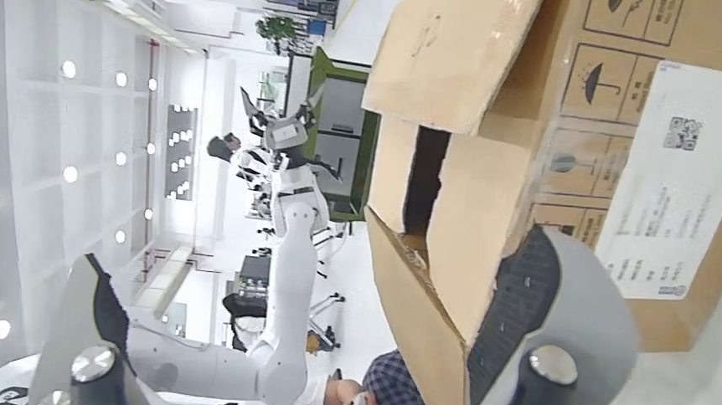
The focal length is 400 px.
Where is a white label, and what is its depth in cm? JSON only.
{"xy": [695, 132], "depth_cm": 19.5}
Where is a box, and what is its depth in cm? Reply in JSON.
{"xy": [606, 77], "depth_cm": 18.1}
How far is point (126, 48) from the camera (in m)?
6.218
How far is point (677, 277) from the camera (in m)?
0.227
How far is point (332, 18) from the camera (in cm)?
570.0
